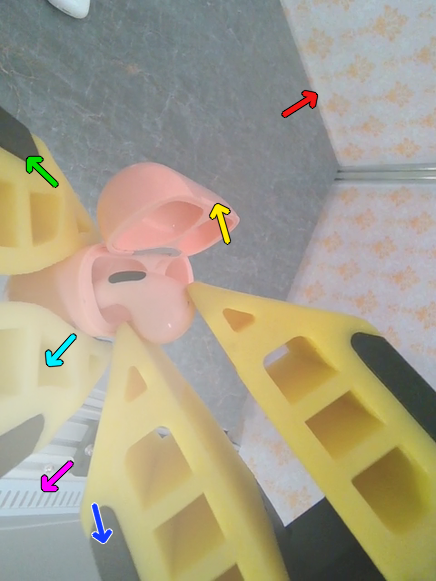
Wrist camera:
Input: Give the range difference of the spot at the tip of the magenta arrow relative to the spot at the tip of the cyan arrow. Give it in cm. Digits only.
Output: 36.0
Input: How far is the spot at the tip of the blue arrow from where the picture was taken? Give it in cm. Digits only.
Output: 6.2
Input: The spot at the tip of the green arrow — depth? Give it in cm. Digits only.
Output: 6.0
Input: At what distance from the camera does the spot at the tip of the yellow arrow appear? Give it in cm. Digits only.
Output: 9.1
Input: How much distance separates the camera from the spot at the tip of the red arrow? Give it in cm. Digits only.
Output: 76.5
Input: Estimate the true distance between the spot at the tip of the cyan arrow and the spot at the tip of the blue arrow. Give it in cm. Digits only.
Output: 3.4
